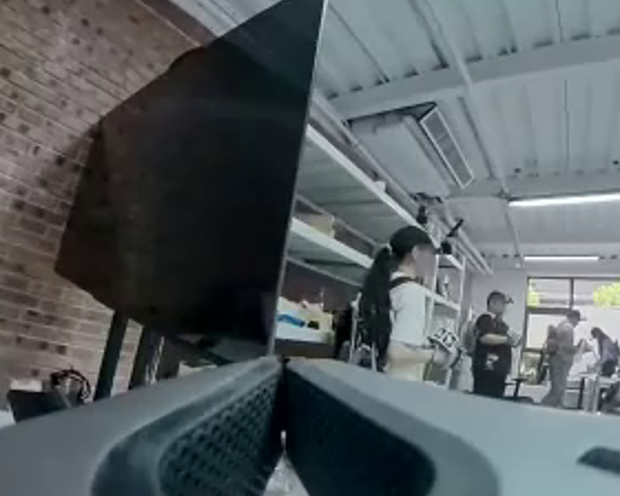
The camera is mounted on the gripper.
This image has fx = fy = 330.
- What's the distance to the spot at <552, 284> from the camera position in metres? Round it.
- 5.5 m
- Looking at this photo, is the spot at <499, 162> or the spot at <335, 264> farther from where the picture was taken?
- the spot at <499, 162>
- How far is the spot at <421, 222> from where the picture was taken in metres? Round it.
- 2.7 m
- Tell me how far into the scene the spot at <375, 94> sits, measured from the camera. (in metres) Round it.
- 2.4 m
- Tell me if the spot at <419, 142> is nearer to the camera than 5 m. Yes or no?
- yes
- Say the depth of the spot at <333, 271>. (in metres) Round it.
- 2.5 m
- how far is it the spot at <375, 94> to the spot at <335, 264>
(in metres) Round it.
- 1.4 m
